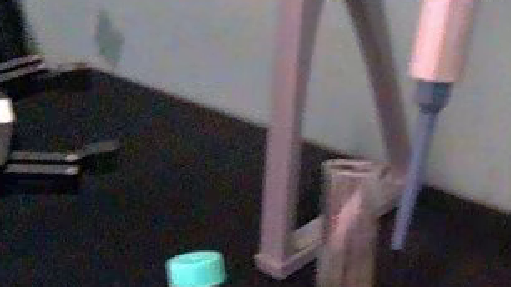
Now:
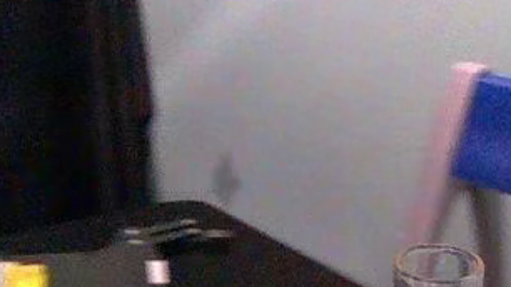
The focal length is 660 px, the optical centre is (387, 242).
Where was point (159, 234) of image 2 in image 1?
[2, 73]
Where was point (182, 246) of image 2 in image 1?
[32, 85]
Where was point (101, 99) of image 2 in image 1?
out of view
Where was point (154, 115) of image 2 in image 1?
out of view
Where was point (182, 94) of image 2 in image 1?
out of view
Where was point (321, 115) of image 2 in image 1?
out of view
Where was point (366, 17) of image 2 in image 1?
out of view
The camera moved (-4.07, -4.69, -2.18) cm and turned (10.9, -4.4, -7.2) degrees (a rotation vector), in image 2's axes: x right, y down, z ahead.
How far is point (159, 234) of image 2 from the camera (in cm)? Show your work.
Match in image 1: (2, 73)
Lens distortion: too large to triangulate
Estimated depth ≈ 46.4 cm
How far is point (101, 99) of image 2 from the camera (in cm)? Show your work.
Match in image 1: out of view, so can't triangulate
Estimated depth ≈ 96.0 cm
